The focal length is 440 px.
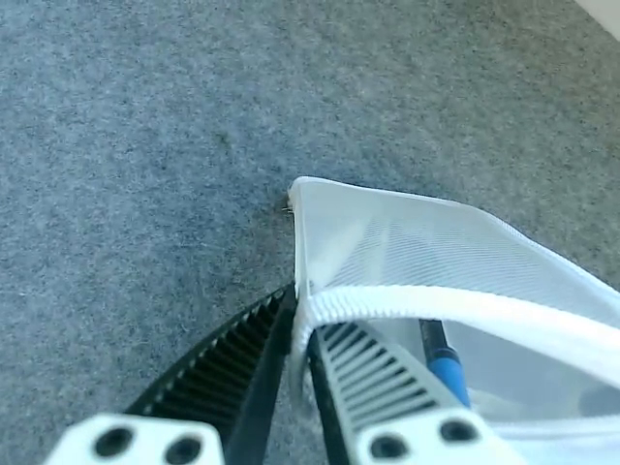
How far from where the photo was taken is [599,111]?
14.59 inches

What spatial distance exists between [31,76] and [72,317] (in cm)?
17.7

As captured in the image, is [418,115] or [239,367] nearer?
[239,367]

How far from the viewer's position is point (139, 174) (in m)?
0.286

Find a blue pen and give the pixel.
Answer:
(443, 366)

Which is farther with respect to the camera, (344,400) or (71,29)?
(71,29)

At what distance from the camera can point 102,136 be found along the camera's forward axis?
0.293 meters

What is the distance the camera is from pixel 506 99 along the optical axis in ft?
1.184

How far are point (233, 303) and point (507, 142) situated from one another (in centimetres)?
24.3

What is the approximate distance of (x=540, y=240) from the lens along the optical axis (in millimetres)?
312

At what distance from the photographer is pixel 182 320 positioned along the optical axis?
0.253m

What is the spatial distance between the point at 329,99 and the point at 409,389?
27.9 centimetres

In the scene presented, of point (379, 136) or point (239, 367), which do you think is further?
point (379, 136)

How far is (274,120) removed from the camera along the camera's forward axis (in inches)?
12.52

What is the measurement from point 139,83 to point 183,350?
0.629 feet

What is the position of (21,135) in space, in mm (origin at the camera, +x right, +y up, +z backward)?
(-187, 64, -285)

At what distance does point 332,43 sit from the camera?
0.357m

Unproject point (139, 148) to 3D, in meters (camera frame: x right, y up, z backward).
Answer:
(-0.114, 0.056, -0.293)
